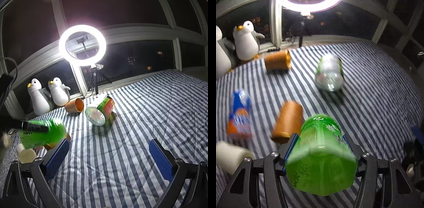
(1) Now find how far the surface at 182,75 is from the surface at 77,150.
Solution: Looks like 68 centimetres.
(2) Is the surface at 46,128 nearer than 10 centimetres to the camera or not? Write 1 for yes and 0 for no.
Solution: 0
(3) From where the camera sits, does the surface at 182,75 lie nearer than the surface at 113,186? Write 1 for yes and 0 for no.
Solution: 0
